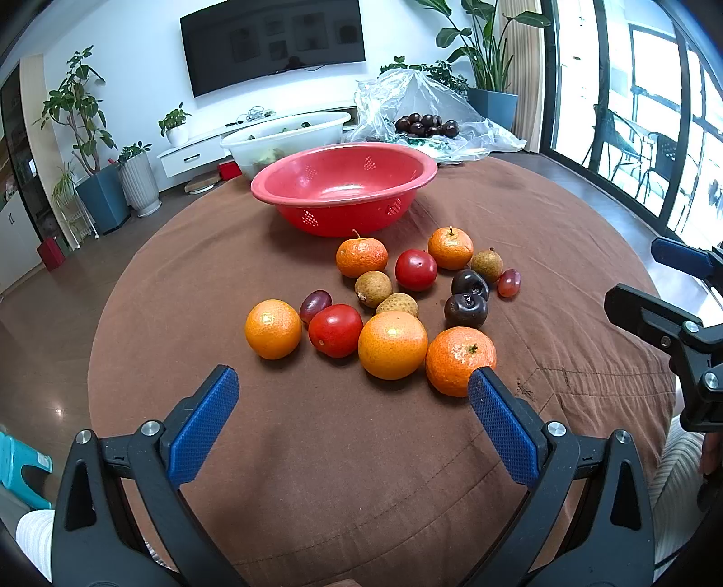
Input: Between the empty red basin located at (343, 187) and the spot at (425, 195), what's the distance? Report lengths in inches.
Output: I get 4.3 in.
Input: What's the z-distance of the spot at (522, 478) from the camera? Report lengths in inches.
Output: Depth: 2.1 in.
Input: I'd like to know the distance between the spot at (363, 251) and the spot at (358, 51). Report lengths in inches.
Output: That's roughly 88.4 in.
Input: Which one is less deep in the scene, the empty red basin located at (343, 187) or the spot at (424, 284)?
Output: I'd say the spot at (424, 284).
Input: distance camera the spot at (250, 179)
Report lengths in inches.
Output: 17.0 in or so.
Input: What distance separates the spot at (522, 478) from the spot at (424, 284)? Report lengths in inches.
Output: Around 6.1 in.
